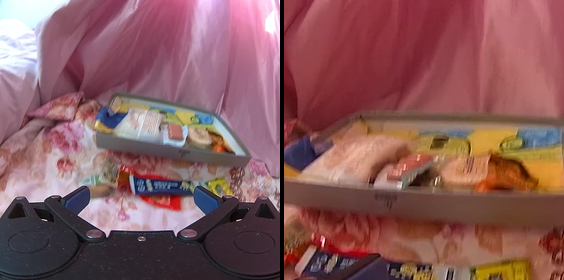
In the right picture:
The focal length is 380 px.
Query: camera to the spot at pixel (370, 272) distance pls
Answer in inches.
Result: Roughly 4.3 in.
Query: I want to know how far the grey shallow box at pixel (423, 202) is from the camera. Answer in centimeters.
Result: I'd estimate 33.8 cm.
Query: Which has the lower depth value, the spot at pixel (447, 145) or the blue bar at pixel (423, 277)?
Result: That would be the blue bar at pixel (423, 277).
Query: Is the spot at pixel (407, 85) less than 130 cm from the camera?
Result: Yes.
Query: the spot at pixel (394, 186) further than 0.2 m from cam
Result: Yes.
